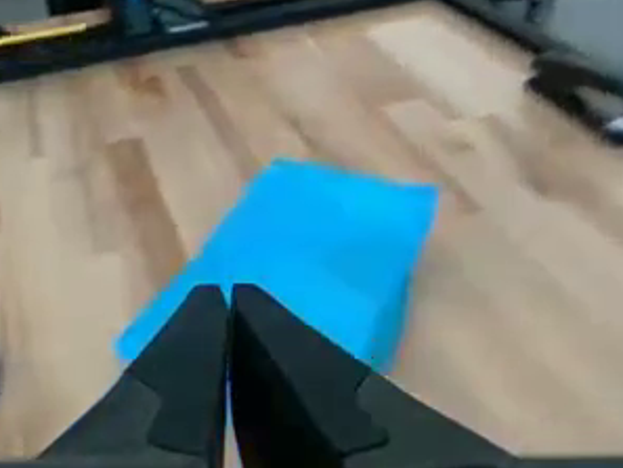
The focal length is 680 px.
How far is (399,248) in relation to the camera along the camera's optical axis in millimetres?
459

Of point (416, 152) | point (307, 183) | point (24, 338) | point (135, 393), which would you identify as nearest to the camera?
point (135, 393)

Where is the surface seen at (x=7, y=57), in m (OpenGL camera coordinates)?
(-0.349, 0.204, -0.730)

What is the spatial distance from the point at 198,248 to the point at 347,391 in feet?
1.437

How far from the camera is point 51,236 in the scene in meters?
0.510

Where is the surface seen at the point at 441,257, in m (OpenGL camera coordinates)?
(0.088, -0.015, -0.510)

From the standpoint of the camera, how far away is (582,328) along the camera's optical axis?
0.469 m

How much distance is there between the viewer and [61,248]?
1.636ft

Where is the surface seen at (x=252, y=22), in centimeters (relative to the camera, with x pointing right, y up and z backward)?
(-6.9, 24.9, -79.6)

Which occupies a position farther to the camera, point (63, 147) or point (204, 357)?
point (63, 147)

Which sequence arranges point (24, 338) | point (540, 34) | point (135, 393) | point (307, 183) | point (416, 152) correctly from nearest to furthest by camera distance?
point (135, 393), point (24, 338), point (307, 183), point (416, 152), point (540, 34)

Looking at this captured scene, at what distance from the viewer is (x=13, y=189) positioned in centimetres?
55.7

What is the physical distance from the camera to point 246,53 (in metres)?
0.753

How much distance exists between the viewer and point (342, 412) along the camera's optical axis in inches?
2.73

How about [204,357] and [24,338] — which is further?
[24,338]

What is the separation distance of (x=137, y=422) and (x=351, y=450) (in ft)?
0.063

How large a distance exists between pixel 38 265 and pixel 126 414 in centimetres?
45.9

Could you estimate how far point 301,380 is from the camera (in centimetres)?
7.5

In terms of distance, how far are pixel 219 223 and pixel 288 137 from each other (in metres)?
0.132

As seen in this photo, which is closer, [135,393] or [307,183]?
[135,393]

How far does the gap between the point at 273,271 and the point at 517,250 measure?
0.583 feet

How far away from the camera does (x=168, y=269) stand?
0.485 meters

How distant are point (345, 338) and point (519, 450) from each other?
0.106m
